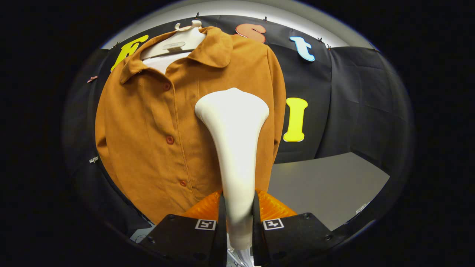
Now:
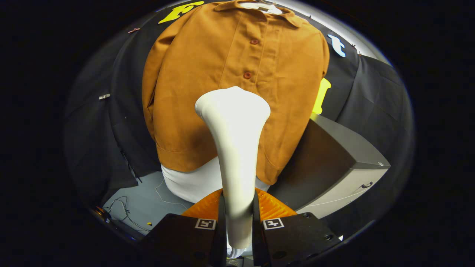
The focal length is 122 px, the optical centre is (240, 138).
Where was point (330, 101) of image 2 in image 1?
[311, 121]
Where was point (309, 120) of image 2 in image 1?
hidden
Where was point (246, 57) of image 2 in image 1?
[169, 161]
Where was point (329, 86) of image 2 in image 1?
[306, 104]
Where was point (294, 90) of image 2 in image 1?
hidden
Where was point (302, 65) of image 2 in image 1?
hidden
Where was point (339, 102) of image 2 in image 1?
[321, 117]
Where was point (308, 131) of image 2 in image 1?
hidden
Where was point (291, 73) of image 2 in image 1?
hidden
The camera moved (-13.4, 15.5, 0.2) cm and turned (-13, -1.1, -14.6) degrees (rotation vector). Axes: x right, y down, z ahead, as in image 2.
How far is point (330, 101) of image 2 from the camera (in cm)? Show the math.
In image 1: (311, 121)
Lens distortion: too large to triangulate
Depth: about 68.1 cm
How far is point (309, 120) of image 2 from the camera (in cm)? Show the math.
In image 1: hidden, so can't triangulate
Depth: about 24.8 cm
